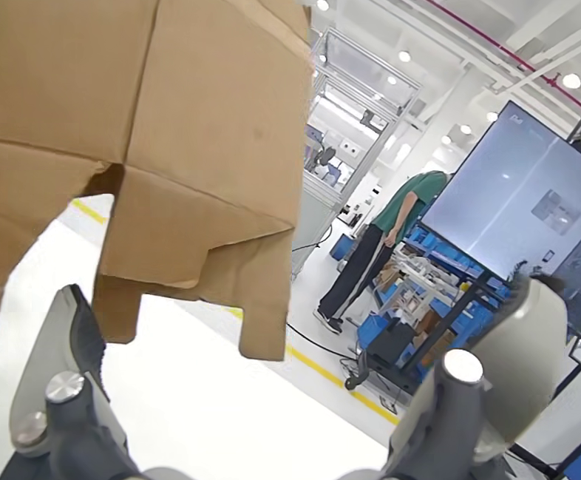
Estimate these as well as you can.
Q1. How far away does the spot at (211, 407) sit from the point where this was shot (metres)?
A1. Maybe 0.40 m.

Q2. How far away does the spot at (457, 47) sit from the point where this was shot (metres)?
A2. Maybe 5.04 m.

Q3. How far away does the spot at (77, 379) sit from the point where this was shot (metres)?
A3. Maybe 0.08 m.

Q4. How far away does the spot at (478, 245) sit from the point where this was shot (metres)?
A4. Maybe 2.14 m.

